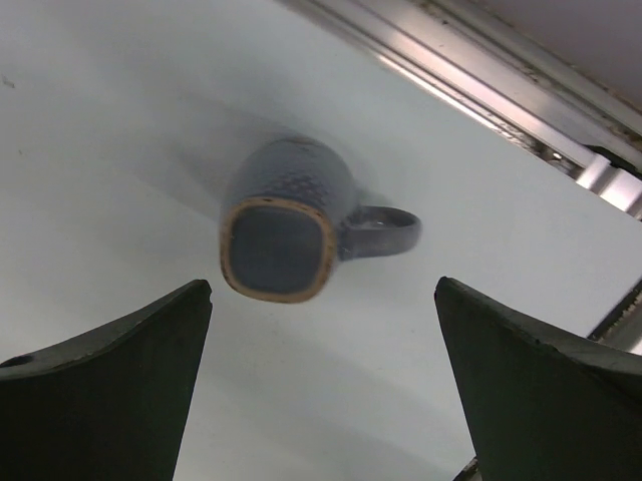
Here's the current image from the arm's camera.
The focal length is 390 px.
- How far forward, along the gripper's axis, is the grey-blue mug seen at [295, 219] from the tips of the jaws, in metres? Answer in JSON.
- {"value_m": 0.015}
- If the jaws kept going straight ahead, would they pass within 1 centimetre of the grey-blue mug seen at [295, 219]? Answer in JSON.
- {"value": false}
